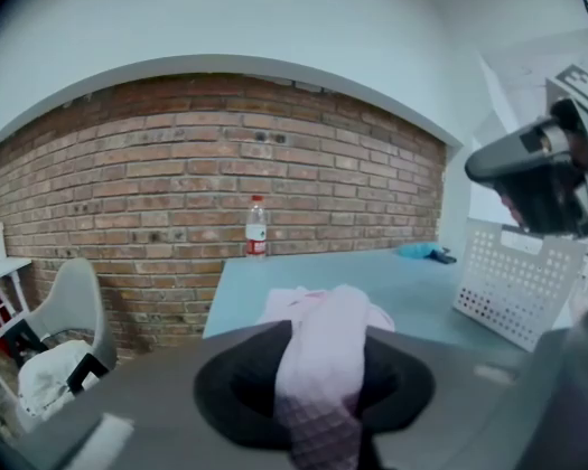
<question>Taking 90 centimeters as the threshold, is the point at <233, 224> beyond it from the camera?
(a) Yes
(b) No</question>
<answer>b</answer>
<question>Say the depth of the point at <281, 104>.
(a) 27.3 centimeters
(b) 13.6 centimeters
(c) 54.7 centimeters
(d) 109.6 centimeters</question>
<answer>c</answer>
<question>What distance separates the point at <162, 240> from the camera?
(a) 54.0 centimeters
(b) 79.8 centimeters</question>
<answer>a</answer>
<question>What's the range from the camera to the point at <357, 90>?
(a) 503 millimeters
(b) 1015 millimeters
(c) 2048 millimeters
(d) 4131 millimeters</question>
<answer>a</answer>
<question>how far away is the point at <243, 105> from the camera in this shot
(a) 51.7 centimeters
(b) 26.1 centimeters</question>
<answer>a</answer>
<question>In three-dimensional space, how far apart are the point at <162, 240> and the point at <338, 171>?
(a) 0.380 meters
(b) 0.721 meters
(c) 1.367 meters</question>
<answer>b</answer>
